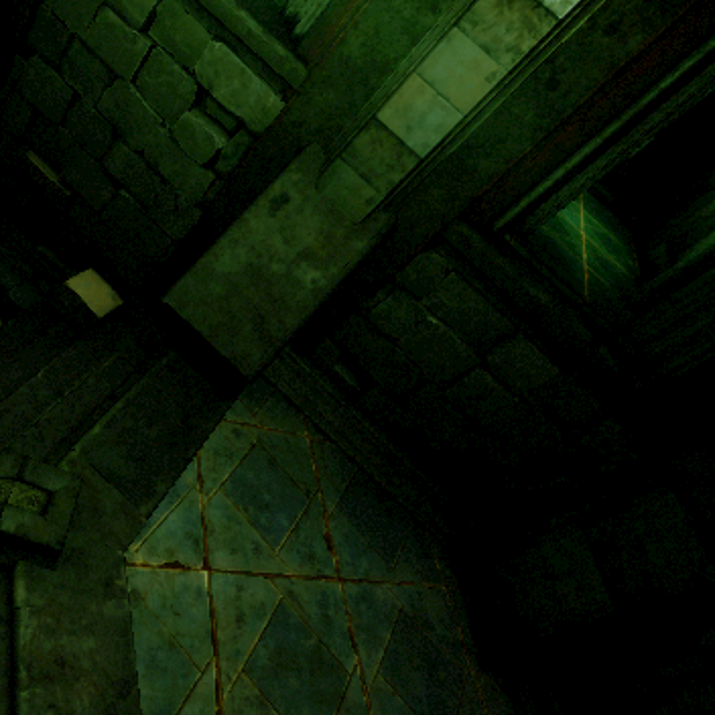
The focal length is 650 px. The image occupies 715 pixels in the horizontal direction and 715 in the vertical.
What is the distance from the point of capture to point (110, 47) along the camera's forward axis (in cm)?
506

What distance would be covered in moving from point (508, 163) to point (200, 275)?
2.44 m

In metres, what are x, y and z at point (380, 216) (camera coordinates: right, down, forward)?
(0.18, -1.15, 5.21)

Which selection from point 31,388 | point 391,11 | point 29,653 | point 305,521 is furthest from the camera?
point 305,521

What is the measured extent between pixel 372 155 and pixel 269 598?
329cm

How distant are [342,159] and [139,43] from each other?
2071mm

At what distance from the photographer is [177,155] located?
5449 mm

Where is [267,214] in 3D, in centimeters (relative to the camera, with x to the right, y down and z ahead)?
(-71, -114, 501)

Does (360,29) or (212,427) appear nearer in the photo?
(360,29)

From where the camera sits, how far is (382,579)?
19.0 ft

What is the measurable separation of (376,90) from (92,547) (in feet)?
12.3

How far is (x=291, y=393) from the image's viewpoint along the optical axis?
6170 mm

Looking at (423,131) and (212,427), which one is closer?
(423,131)

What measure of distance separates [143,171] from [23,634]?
383 cm

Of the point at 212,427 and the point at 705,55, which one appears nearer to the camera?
the point at 705,55

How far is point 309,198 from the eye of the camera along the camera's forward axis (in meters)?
5.08

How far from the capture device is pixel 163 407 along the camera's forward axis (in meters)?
5.10

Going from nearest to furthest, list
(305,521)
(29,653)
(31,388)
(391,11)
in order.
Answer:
(29,653)
(391,11)
(31,388)
(305,521)

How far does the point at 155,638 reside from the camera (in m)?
4.19

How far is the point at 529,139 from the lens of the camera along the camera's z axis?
4.69 metres

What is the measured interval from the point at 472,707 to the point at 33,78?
6.48 metres

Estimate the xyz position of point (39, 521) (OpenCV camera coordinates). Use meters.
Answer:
(-1.90, 0.97, 3.83)

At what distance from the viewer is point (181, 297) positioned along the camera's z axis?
489 centimetres
